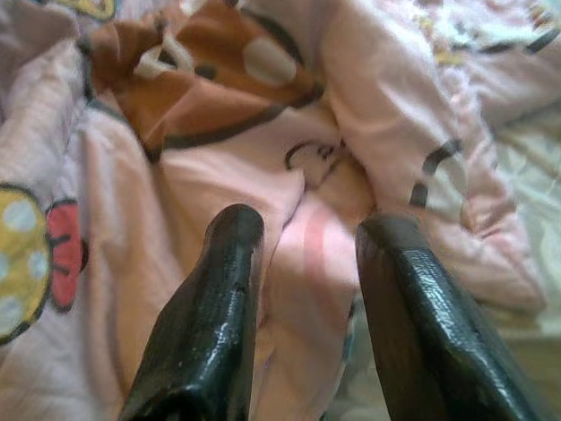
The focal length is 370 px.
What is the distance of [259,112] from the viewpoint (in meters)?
0.25

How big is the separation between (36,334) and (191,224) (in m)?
0.09

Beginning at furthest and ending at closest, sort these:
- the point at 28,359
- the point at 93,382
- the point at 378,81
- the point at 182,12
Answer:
the point at 182,12 → the point at 378,81 → the point at 93,382 → the point at 28,359

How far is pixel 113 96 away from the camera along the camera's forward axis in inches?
10.17

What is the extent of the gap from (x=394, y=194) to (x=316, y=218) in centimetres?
5.9

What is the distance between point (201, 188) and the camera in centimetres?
21.8

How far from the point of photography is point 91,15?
0.939 ft

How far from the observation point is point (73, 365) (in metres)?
0.19

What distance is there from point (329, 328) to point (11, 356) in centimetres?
14.9

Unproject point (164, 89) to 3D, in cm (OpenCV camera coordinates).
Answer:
(-8.0, -8.4, 25.2)

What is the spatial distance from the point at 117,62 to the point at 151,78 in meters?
0.03

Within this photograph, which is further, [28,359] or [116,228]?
[116,228]

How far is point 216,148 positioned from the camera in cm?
24.1

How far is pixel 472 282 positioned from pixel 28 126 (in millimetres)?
279

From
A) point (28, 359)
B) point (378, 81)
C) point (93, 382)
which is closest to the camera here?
point (28, 359)

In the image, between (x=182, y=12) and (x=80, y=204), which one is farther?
(x=182, y=12)

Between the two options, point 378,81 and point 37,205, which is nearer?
point 37,205

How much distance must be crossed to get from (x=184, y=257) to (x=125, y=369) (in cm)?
6.9

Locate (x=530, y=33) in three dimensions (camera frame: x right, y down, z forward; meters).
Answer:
(0.248, -0.175, 0.356)

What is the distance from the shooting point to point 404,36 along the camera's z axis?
266mm

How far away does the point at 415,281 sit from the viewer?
6.4 cm

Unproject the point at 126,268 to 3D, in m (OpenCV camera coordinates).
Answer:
(-0.090, 0.034, 0.214)

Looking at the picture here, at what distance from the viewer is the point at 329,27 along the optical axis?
0.26 m
